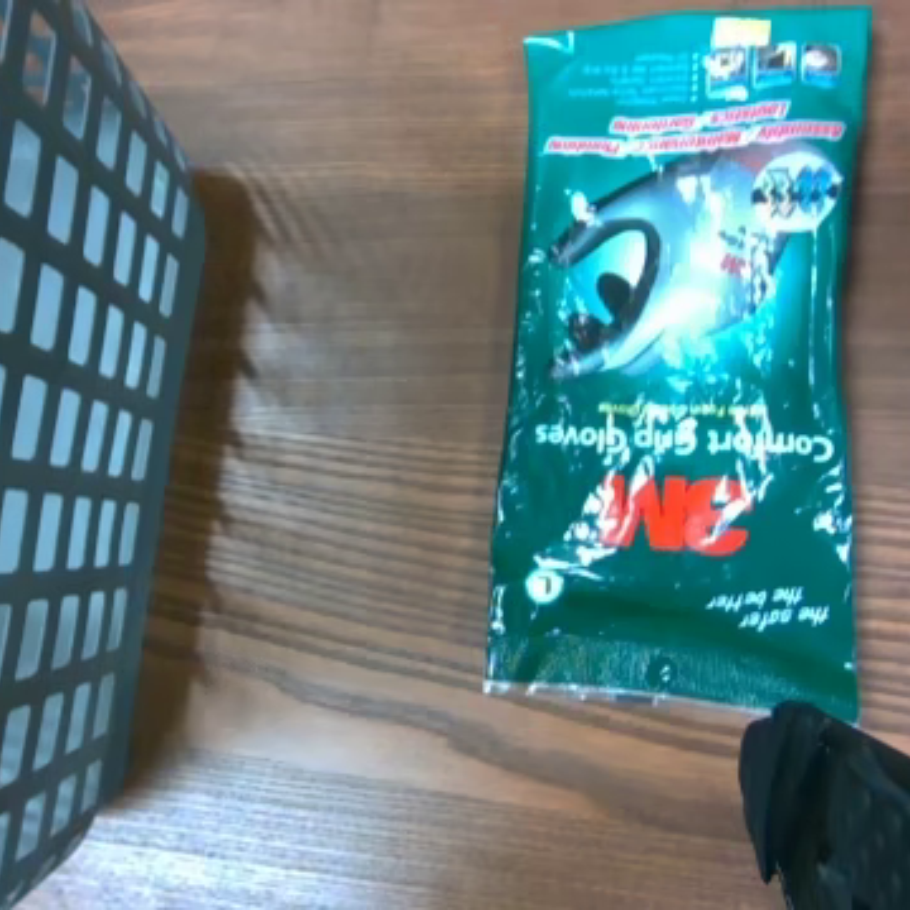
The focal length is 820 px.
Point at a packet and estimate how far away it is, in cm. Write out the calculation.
Position in the image: (673, 590)
Endpoints: (514, 358), (837, 363)
Size in pixels = sqrt((837 - 514)**2 + (363 - 358)**2) = 323 px
Real size ~ 12.6 cm
Distance = focal length * real size / size in pixels = 820 * 12.6 / 323 = 32.0 cm
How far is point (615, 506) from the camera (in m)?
0.34
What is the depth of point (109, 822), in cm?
39.4
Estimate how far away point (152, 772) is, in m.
0.39
